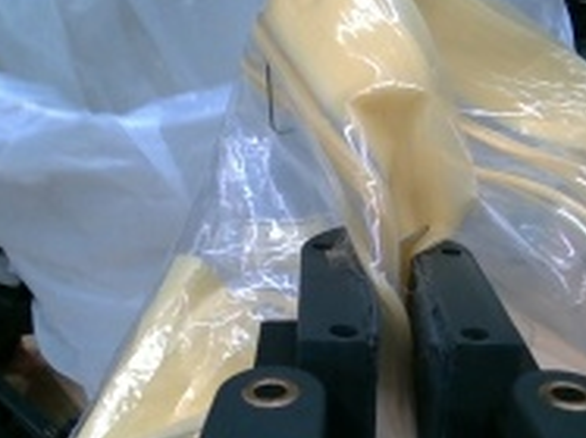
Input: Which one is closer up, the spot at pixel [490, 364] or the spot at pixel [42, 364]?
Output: The spot at pixel [490, 364].
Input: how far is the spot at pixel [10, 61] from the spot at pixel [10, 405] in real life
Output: 15.5 centimeters.
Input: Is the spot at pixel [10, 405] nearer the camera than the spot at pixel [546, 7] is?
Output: No.
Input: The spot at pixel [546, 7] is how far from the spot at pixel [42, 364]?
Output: 30.2 centimeters.
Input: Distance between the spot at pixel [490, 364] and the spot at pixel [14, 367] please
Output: 32.3 centimeters.
